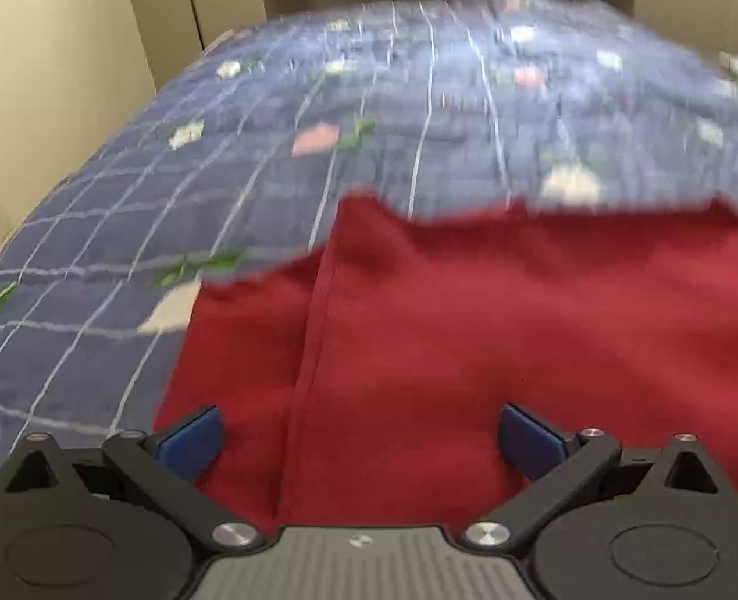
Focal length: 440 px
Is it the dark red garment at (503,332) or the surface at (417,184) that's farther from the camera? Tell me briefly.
It would be the surface at (417,184).
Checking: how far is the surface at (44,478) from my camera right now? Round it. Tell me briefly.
7 centimetres from the camera.
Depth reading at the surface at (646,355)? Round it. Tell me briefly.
I'd estimate 18 centimetres.
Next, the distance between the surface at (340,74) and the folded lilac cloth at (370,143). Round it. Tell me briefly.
I can't answer that: there isn't a folded lilac cloth in the photo.
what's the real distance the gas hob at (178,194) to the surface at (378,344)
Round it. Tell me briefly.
I don't see any gas hob in this image.
